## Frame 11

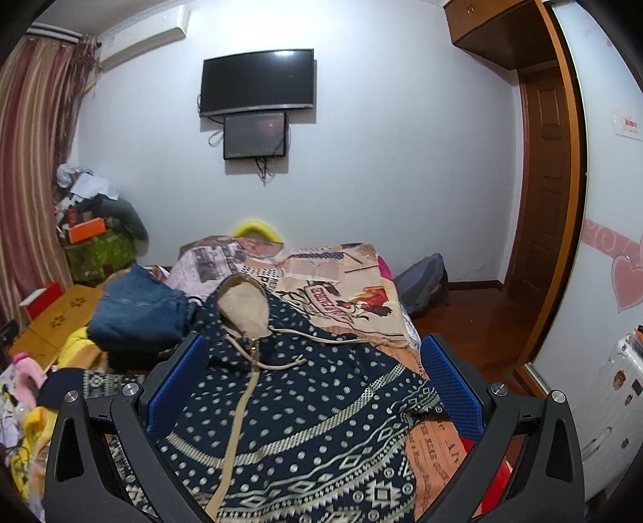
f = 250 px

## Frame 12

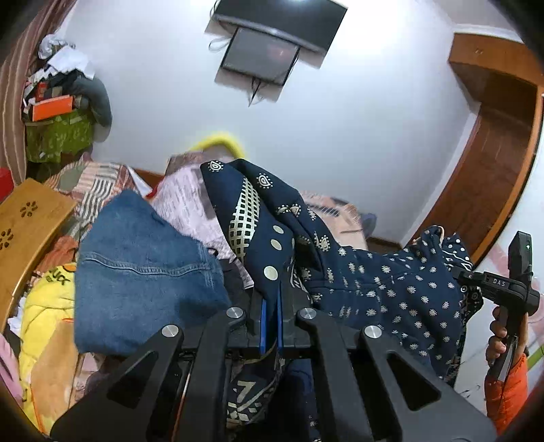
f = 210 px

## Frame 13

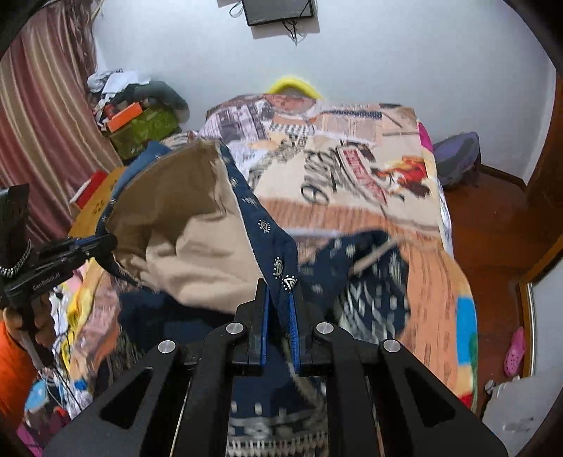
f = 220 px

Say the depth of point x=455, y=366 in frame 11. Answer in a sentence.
Point x=455, y=366 in frame 11 has a depth from the camera of 0.080 m.
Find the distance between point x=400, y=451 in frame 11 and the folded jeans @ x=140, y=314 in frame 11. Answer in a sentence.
Point x=400, y=451 in frame 11 and the folded jeans @ x=140, y=314 in frame 11 sit about 0.535 m from each other.
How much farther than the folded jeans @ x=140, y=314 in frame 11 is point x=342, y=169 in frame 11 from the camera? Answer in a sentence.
The camera's distance to point x=342, y=169 in frame 11 is greater than its distance to the folded jeans @ x=140, y=314 in frame 11 by 1.059 m.
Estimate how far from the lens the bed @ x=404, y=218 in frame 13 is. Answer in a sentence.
From where the picture was taken, the bed @ x=404, y=218 in frame 13 is about 0.334 m away.
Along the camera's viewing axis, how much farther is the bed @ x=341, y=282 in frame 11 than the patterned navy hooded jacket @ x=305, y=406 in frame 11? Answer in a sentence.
Relative to the camera, the bed @ x=341, y=282 in frame 11 is deeper than the patterned navy hooded jacket @ x=305, y=406 in frame 11 by 0.512 m.
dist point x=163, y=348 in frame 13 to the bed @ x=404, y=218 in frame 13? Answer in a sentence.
Measured in 3D, the distance from point x=163, y=348 in frame 13 to the bed @ x=404, y=218 in frame 13 is 0.388 m.
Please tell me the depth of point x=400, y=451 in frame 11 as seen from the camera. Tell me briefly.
The camera depth at point x=400, y=451 in frame 11 is 0.207 m.
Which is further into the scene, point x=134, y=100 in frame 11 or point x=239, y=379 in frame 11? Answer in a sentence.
Checking point x=134, y=100 in frame 11 against point x=239, y=379 in frame 11, the farther from the camera turns out to be point x=134, y=100 in frame 11.
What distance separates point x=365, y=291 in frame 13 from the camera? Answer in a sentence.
The estimated depth of point x=365, y=291 in frame 13 from the camera is 0.223 m.
